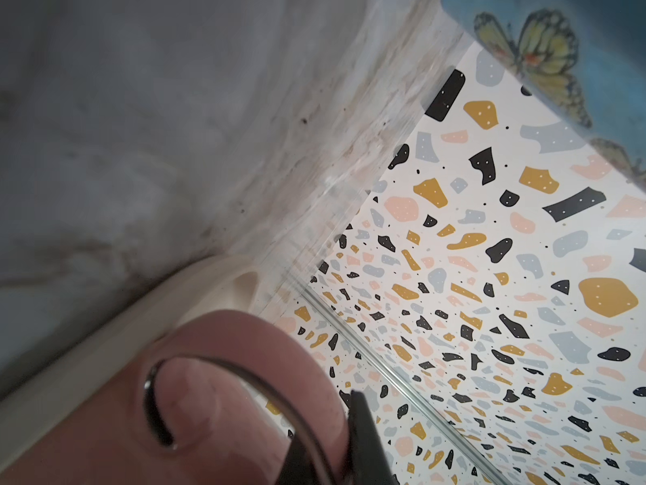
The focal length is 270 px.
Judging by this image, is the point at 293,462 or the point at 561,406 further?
the point at 561,406

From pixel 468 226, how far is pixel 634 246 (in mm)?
177

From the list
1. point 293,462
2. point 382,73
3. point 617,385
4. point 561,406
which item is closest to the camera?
point 293,462

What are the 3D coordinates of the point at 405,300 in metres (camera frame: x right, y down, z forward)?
(0.191, 0.125, 0.609)

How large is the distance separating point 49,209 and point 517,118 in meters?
0.378

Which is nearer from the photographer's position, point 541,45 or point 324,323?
point 541,45

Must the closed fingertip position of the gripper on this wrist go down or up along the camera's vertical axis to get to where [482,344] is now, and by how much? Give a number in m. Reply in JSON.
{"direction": "down", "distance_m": 0.142}

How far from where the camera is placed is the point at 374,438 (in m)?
0.068

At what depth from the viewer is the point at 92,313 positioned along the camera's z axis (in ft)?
0.247

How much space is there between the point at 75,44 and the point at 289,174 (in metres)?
0.083

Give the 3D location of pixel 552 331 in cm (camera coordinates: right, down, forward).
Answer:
(37.3, 13.5, 41.1)

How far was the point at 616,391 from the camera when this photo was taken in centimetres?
39.7

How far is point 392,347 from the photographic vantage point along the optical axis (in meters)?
0.774

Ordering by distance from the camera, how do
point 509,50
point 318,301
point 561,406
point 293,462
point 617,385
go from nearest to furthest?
1. point 293,462
2. point 509,50
3. point 617,385
4. point 561,406
5. point 318,301

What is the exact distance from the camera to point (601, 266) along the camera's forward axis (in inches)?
12.46

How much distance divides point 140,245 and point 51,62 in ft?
0.145

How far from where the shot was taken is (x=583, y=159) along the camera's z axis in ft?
0.897

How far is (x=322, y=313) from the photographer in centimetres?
87.6

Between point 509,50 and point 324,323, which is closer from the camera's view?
point 509,50

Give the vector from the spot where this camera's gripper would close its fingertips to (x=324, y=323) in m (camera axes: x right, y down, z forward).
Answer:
(0.001, 0.193, 0.785)

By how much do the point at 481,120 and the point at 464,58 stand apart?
0.066 m

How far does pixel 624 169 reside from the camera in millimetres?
86

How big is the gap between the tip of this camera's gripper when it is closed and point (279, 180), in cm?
8.4

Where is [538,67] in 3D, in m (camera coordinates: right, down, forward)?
(0.068, -0.051, 0.084)

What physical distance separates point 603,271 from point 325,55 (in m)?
0.432

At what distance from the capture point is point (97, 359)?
0.073m

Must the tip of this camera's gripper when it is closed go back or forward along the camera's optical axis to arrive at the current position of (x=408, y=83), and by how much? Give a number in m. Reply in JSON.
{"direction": "forward", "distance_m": 0.077}
